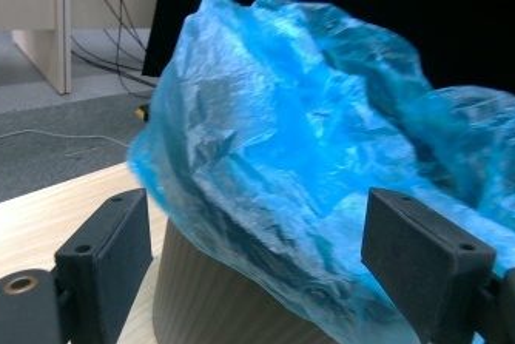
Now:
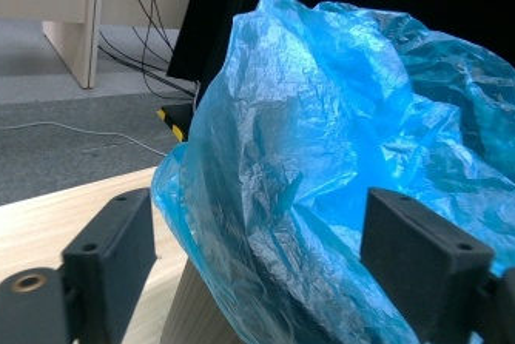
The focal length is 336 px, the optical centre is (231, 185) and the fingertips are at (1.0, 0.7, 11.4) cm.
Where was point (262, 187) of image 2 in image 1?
[203, 141]
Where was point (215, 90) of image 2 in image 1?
[168, 74]
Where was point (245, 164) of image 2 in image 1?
[190, 125]
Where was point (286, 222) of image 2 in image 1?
[226, 166]
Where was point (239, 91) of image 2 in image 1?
[185, 74]
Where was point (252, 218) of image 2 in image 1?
[195, 161]
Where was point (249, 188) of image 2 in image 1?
[193, 142]
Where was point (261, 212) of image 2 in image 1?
[202, 157]
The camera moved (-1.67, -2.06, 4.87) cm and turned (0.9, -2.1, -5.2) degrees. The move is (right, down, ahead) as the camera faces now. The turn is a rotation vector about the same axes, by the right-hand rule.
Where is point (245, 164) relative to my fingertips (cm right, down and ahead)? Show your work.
In image 1: (190, 125)
Lens distortion: small
Without the rotation = (190, 125) rotated by (-0.9, 2.1, 5.2) degrees = (208, 128)
Disparity in x = 208 - 245 = -37 px
Pixels from centre = 208 - 231 = -23 px
Depth = (focal length × move right - pixels from centre × move ahead) / disparity = (336 × (-1.67) - (-23) × 4.87) / (-37) = (-561.12 - (-112.01)) / (-37) = -449.11 / (-37) = 12.1 cm
Right of the camera = (x - centre x) × depth / focal length = (245 - 231) × 12.1 / 336 = 0.5 cm
Down from the camera = (y - centre y) × depth / focal length = (164 - 185) × 12.1 / 336 = -0.8 cm
From the fingertips = (right, down, depth) - fingertips = (0.5, -0.8, 12.1) - (1.0, 0.7, 11.4) = (-0.5, -1.5, 0.7) cm
Between the fingers? maybe
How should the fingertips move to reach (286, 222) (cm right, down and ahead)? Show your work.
In image 1: (226, 166)
Lens distortion: small
Without the rotation = (226, 166) rotated by (-0.9, 2.1, 5.2) degrees = (240, 171)
Disparity in y = 171 - 222 = -51 px
Pixels from centre = 171 - 185 = -14 px
Depth = (focal length × move down - pixels from centre × move ahead) / disparity = (336 × (-2.06) - (-14) × 4.87) / (-51) = (-692.16 - (-68.18)) / (-51) = -623.98 / (-51) = 12.2 cm
Right of the camera = (x - centre x) × depth / focal length = (286 - 231) × 12.2 / 336 = 2.0 cm
Down from the camera = (y - centre y) × depth / focal length = (222 - 185) × 12.2 / 336 = 1.3 cm
From the fingertips = (right, down, depth) - fingertips = (2.0, 1.3, 12.2) - (1.0, 0.7, 11.4) = (1.0, 0.6, 0.8) cm
Between the fingers? maybe
